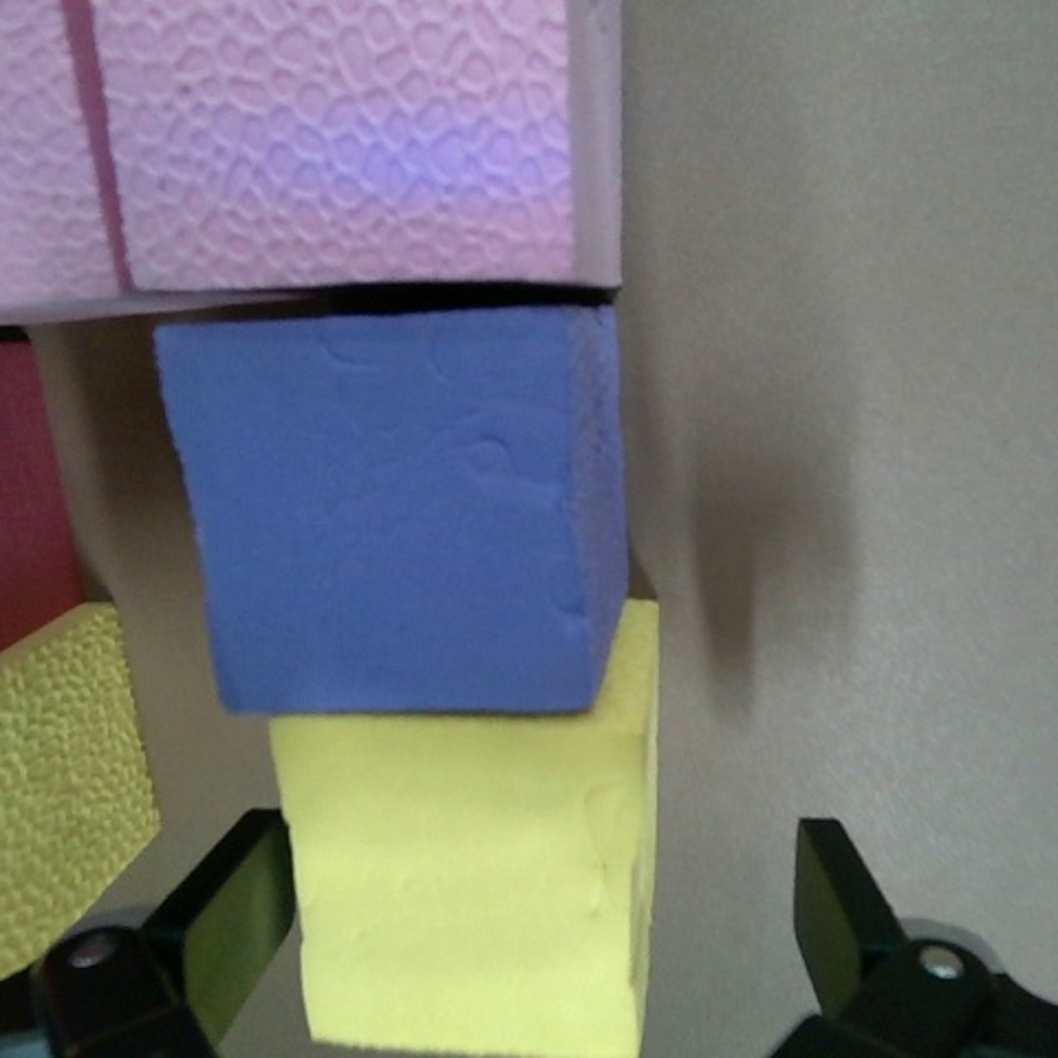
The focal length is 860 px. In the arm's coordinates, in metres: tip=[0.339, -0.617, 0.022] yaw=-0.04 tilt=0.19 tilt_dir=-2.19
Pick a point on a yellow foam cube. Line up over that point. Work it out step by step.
Yellow foam cube: at (472, 871)
Going straight down, the gripper lands at: (546, 861)
Gap right in the picture ≈ -0.008 m
Gap up in the picture ≈ 0.016 m
Picture right, in the arm's axes = (cos(yaw), sin(yaw)) = (cos(-0.04), sin(-0.04)) = (0.999, -0.040)
Picture up, in the arm's axes = (-sin(yaw), cos(yaw)) = (0.040, 0.999)
Move = gap right × picture right + gap up × picture up = -0.008 × (0.999, -0.040) + 0.016 × (0.040, 0.999) = (-0.007, 0.016) m
New position = tip + move = (0.339, -0.617) + (-0.007, 0.016) = (0.332, -0.601) m
Length of the move = √((-0.007)² + 0.016²) = 0.017 m
Lined up already (within 0.02 m)? 0.017 < 0.02, so yes
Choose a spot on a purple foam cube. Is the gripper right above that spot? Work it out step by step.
Purple foam cube: at (400, 508)
Going straight down, the gripper lands at: (546, 861)
Gap right in the picture ≈ -0.013 m
Gap up in the picture ≈ 0.077 m
Picture right, in the arm's axes = (cos(yaw), sin(yaw)) = (cos(-0.04), sin(-0.04)) = (0.999, -0.040)
Picture up, in the arm's axes = (-sin(yaw), cos(yaw)) = (0.040, 0.999)
Move = gap right × picture right + gap up × picture up = -0.013 × (0.999, -0.040) + 0.077 × (0.040, 0.999) = (-0.010, 0.077) m
New position = tip + move = (0.339, -0.617) + (-0.010, 0.077) = (0.329, -0.540) m
Length of the move = √((-0.010)² + 0.077²) = 0.078 m
Lined up (within 0.02 m)? 0.078 ≥ 0.02, so no
